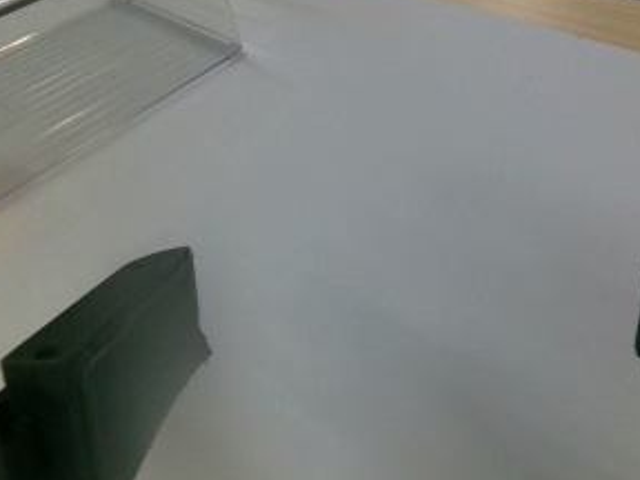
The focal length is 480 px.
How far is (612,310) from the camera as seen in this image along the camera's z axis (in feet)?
0.50

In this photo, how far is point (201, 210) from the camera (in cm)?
22.1

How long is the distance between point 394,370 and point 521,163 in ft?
0.36

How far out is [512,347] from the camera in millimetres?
151

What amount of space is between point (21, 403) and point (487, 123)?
0.22 meters

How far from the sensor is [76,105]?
29.6cm

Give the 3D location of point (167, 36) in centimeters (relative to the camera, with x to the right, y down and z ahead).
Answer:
(-9.9, -13.4, 32.9)

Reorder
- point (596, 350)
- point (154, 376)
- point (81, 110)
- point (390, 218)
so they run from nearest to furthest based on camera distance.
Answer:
point (154, 376)
point (596, 350)
point (390, 218)
point (81, 110)

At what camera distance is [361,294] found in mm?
176

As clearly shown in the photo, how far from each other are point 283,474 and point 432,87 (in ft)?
0.64

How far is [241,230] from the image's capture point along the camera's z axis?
0.21 metres

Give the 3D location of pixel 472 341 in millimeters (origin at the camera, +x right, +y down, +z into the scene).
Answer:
(51, 34, 156)

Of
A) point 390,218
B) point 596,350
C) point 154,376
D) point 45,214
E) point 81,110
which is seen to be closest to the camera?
point 154,376

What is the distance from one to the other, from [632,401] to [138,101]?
0.916 ft

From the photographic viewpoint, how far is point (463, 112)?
0.23m

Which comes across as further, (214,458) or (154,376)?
(214,458)

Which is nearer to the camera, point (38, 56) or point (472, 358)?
point (472, 358)

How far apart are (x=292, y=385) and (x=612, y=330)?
0.348ft

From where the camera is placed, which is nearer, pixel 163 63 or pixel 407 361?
pixel 407 361

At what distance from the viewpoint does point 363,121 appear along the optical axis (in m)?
0.24

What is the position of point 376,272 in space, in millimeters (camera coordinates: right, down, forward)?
(22, 12, 181)

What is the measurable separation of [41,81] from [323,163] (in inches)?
8.30

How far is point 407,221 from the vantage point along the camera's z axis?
0.19 meters
